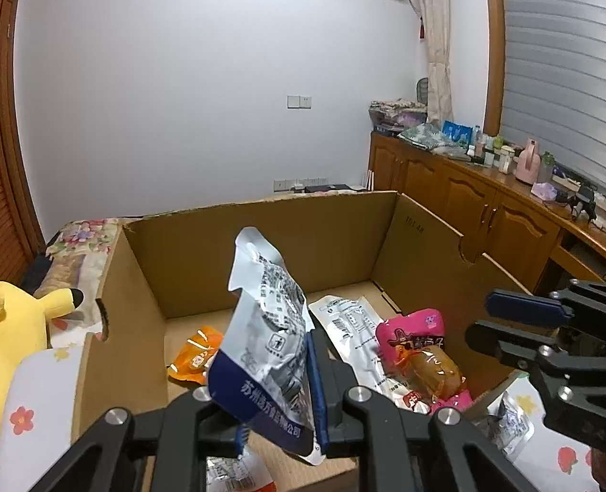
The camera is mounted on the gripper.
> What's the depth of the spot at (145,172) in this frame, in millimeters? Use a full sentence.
In this image, the depth of the spot at (145,172) is roughly 1662 mm.
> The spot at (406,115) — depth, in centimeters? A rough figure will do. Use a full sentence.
In this image, the depth of the spot at (406,115) is roughly 179 cm.
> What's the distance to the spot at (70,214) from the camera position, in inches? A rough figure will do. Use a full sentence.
The depth of the spot at (70,214) is 61 in.
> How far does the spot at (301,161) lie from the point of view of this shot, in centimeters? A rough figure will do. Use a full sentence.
Relative to the camera, the spot at (301,161) sits at a depth of 204 cm.
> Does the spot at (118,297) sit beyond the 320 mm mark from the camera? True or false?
false
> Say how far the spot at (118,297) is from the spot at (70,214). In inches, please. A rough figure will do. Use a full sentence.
From the spot at (118,297) to the spot at (70,214) it is 80 in.
